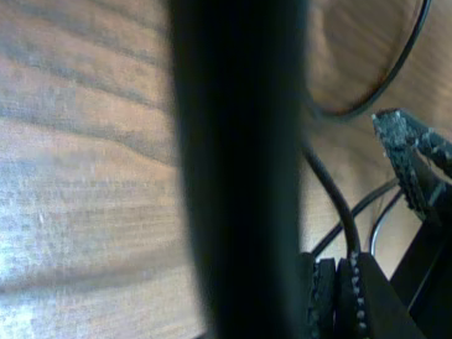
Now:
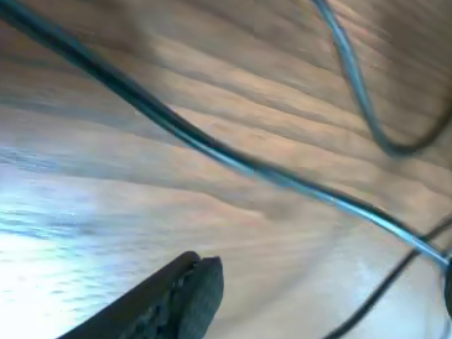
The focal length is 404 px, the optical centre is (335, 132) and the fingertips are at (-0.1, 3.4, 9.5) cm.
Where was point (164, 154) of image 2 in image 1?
[71, 94]
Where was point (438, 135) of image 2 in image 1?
[369, 102]
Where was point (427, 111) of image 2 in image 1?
[363, 78]
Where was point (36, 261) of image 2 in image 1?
out of view
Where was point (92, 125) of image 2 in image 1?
out of view
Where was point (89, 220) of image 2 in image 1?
out of view
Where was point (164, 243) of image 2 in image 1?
[67, 196]
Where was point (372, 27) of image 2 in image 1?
out of view
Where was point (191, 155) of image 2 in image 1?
[104, 98]
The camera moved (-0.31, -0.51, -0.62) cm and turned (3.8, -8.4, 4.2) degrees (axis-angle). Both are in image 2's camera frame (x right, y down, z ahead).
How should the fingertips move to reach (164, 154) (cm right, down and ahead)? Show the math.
In image 1: (71, 94)
Lens distortion: small, but the point shifts too little to triangulate reliably
Depth by eye ~ 13.5 cm
Right of the camera = (x - centre x) * depth / focal length = (164 - 335) * 13.5 / 404 = -5.7 cm
Down from the camera = (y - centre y) * depth / focal length = (154 - 132) * 13.5 / 404 = 0.7 cm
Offset = (right, down, depth) - fingertips = (-5.7, 0.7, 13.5) - (-0.1, 3.4, 9.5) = (-5.6, -2.7, 4.0) cm
Between the fingers? no
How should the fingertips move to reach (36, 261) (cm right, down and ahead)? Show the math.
In image 1: out of view, so can't triangulate
Depth by eye ~ 11.7 cm
Right of the camera ~ -8.8 cm
Down from the camera ~ 3.8 cm
Offset = (right, down, depth) - fingertips = (-8.8, 3.8, 11.7) - (-0.1, 3.4, 9.5) = (-8.7, 0.4, 2.2) cm
Between the fingers? no
